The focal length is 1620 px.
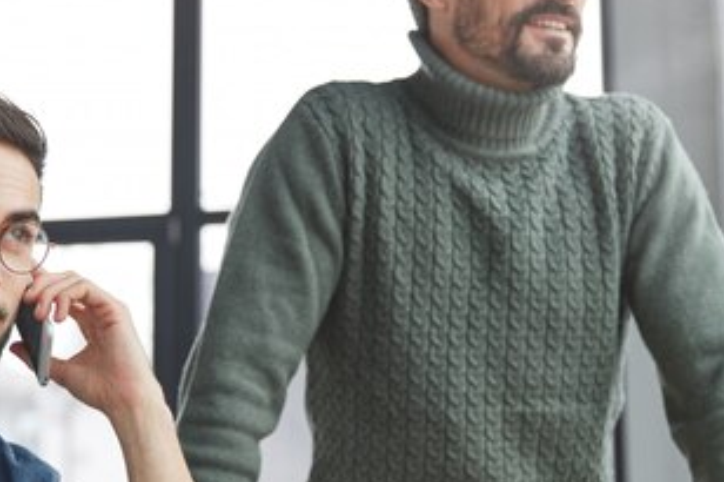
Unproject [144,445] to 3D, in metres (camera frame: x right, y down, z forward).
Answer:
(-0.22, 0.21, 1.63)

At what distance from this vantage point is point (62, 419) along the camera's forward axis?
380cm

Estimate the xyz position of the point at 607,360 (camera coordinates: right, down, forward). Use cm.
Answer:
(27, 13, 183)

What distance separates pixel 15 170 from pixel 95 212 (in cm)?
221

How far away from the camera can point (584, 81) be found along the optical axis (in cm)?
378

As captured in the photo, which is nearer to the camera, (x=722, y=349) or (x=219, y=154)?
(x=722, y=349)

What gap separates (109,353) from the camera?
5.59 ft

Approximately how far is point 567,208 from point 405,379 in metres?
0.27

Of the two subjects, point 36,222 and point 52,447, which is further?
point 52,447

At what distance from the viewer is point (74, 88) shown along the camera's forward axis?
398 cm

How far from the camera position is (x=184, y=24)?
390cm

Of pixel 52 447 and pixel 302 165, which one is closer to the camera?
pixel 302 165

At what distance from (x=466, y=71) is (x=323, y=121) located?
0.17 metres

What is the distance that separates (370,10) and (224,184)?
1.84 feet

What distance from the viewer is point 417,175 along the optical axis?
184 centimetres

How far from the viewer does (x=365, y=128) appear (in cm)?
186

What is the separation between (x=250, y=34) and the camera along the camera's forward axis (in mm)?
3947

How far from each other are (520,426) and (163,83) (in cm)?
232

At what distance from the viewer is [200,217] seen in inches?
150

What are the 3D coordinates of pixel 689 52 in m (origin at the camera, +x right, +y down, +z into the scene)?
(0.71, -0.41, 3.62)

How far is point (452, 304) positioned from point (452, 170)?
15 centimetres
